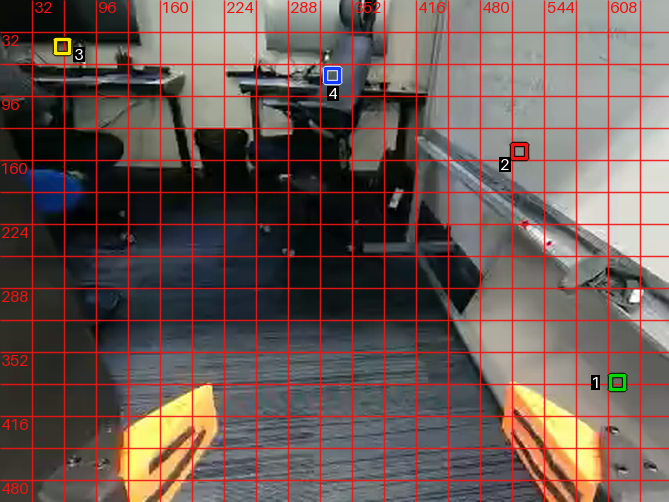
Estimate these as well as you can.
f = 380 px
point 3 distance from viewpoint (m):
2.82
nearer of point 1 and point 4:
point 1
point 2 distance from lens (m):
1.12
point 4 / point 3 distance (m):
1.98
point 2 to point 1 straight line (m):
0.68
